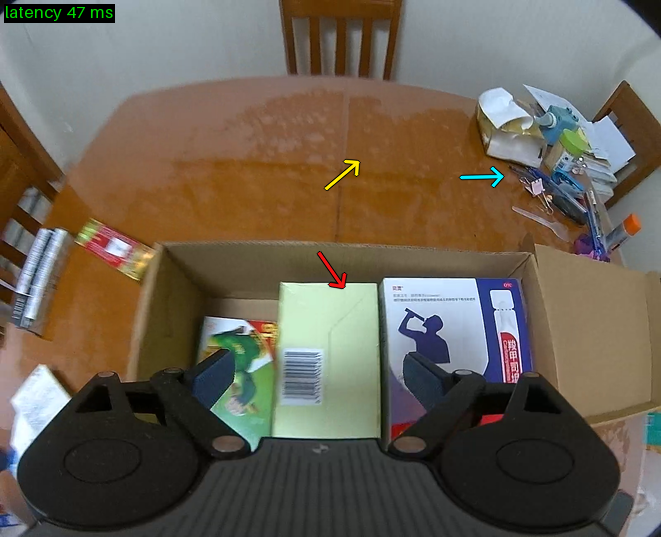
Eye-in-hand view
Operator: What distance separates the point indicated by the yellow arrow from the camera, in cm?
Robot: approximately 35.9 centimetres
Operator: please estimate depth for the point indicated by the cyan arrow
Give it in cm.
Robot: approximately 35.6 centimetres
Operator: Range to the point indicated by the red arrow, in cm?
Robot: approximately 20.7 centimetres
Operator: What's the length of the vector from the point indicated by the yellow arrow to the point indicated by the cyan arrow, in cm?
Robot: approximately 20.6 centimetres
